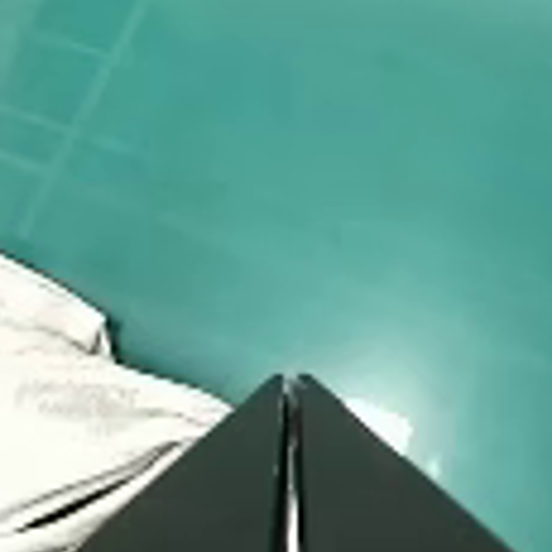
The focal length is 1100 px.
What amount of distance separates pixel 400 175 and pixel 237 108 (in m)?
0.111

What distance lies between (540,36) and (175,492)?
528mm

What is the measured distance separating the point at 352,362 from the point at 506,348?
7.9 cm

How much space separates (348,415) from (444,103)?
479mm

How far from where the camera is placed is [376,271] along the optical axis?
0.592 m

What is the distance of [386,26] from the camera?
636mm

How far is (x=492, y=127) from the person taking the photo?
59.7 centimetres

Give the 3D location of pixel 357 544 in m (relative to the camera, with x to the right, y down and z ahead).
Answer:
(0.009, 0.029, 0.119)

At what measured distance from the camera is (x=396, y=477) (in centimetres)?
13.2

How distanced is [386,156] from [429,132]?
0.088ft

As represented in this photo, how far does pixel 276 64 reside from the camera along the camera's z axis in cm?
65.1

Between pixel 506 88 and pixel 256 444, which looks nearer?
pixel 256 444

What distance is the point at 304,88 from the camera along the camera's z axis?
0.640 metres

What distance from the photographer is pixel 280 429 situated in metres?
0.145

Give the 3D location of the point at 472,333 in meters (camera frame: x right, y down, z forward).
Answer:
(0.100, 0.029, 0.568)

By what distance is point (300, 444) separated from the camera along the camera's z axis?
14.5cm

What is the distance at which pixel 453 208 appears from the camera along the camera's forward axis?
590 millimetres

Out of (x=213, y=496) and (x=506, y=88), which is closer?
(x=213, y=496)

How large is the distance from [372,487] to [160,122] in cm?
55.4

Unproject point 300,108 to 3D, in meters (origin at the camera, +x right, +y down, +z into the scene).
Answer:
(0.014, -0.098, 0.637)

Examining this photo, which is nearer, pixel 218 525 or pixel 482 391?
pixel 218 525
